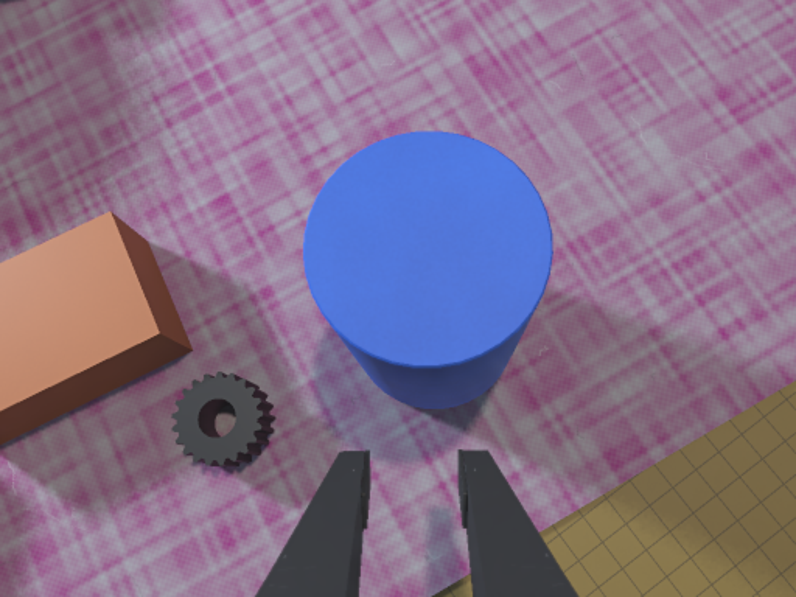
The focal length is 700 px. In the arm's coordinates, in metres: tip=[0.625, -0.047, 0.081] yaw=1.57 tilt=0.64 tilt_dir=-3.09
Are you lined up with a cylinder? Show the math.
Cylinder: at (429, 263)
Spot straight below the gripper: (423, 470)
Error right in the image: about 0.005 m
Error up in the image: about 0.039 m
Image right, in the arm's axes = (cos(yaw), sin(yaw)) = (cos(1.57), sin(1.57)) = (0.001, 1.000)
Image up, in the arm's axes = (-sin(yaw), cos(yaw)) = (-1.000, 0.001)
Move = error right * image right + error up * image up = 0.005 * (0.001, 1.000) + 0.039 * (-1.000, 0.001) = (-0.039, 0.005) m
Target = tip + move = (0.625, -0.047) + (-0.039, 0.005) = (0.586, -0.042) m
Distance to move = sqrt((-0.039)^2 + 0.005^2) = 0.039 m
Lined up (within 0.02 m)? 0.039 >= 0.02, so no
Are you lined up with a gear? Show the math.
Gear: at (204, 418)
Spot straight below the gripper: (423, 470)
Error right in the image: about -0.063 m
Error up in the image: about 0.015 m
Image right, in the arm's axes = (cos(yaw), sin(yaw)) = (cos(1.57), sin(1.57)) = (0.001, 1.000)
Image up, in the arm's axes = (-sin(yaw), cos(yaw)) = (-1.000, 0.001)
Move = error right * image right + error up * image up = -0.063 * (0.001, 1.000) + 0.015 * (-1.000, 0.001) = (-0.015, -0.063) m
Target = tip + move = (0.625, -0.047) + (-0.015, -0.063) = (0.610, -0.110) m
Distance to move = sqrt((-0.015)^2 + (-0.063)^2) = 0.065 m
Lined up (within 0.02 m)? 0.065 >= 0.02, so no
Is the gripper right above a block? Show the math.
Block: at (81, 322)
Spot straight below the gripper: (423, 470)
Error right in the image: about -0.095 m
Error up in the image: about 0.041 m
Image right, in the arm's axes = (cos(yaw), sin(yaw)) = (cos(1.57), sin(1.57)) = (0.001, 1.000)
Image up, in the arm's axes = (-sin(yaw), cos(yaw)) = (-1.000, 0.001)
Move = error right * image right + error up * image up = -0.095 * (0.001, 1.000) + 0.041 * (-1.000, 0.001) = (-0.041, -0.095) m
Target = tip + move = (0.625, -0.047) + (-0.041, -0.095) = (0.584, -0.142) m
Distance to move = sqrt((-0.041)^2 + (-0.095)^2) = 0.103 m
Lined up (within 0.02 m)? 0.103 >= 0.02, so no
